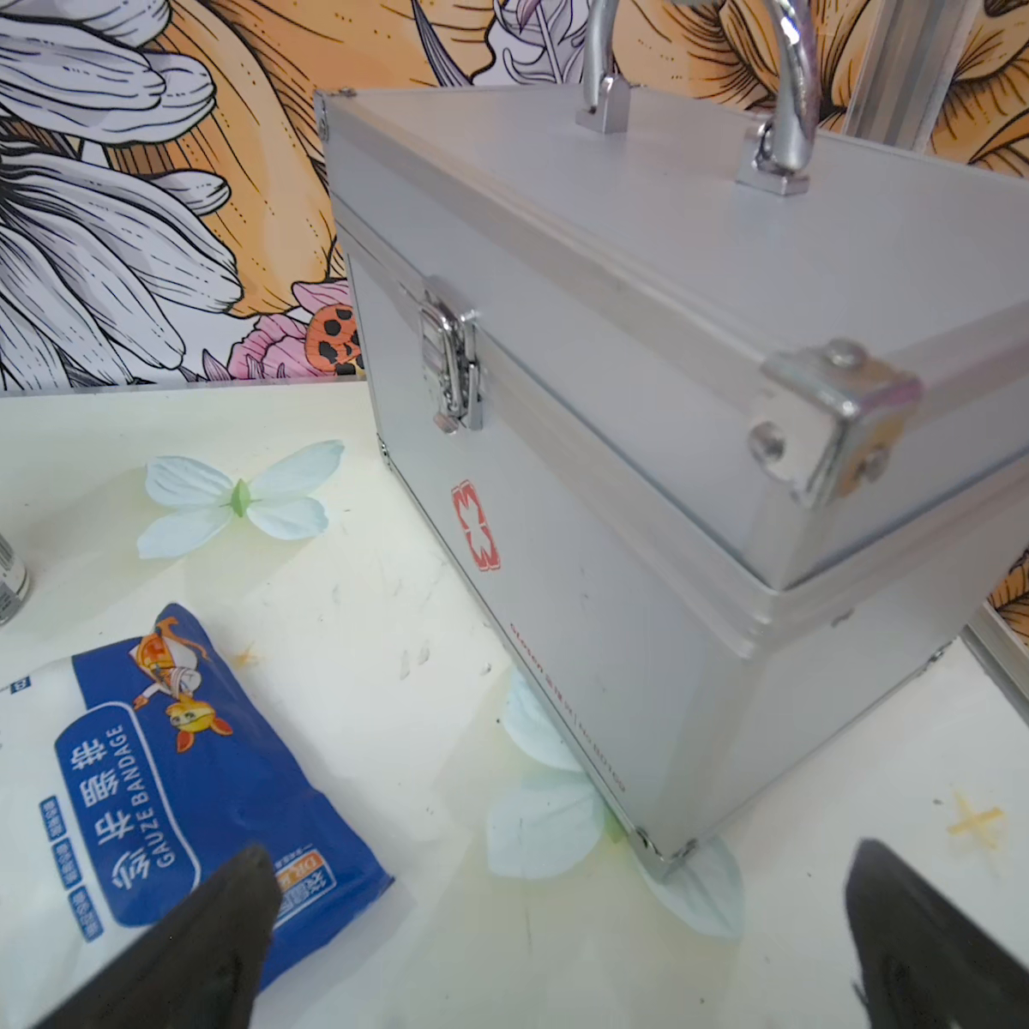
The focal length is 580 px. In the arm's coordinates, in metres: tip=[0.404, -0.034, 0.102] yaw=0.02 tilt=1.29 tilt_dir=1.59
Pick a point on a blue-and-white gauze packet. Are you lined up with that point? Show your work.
Blue-and-white gauze packet: pixel (178, 774)
Where the gripper would land if it went straight down: (552, 1009)
Offset right in the picture ≈ -0.116 m
Offset up in the picture ≈ 0.046 m
Picture right, in the arm's axes = (cos(yaw), sin(yaw)) = (cos(0.02), sin(0.02)) = (1.000, 0.020)
Picture up, in the arm's axes = (-sin(yaw), cos(yaw)) = (-0.020, 1.000)
Move = offset right × picture right + offset up × picture up = -0.116 × (1.000, 0.020) + 0.046 × (-0.020, 1.000) = (-0.117, 0.044) m
Target = tip + move = (0.404, -0.034) + (-0.117, 0.044) = (0.287, 0.010) m
Distance to move = √((-0.117)² + 0.044²) = 0.125 m
Lined up (within 0.02 m)? 0.125 ≥ 0.02, so no
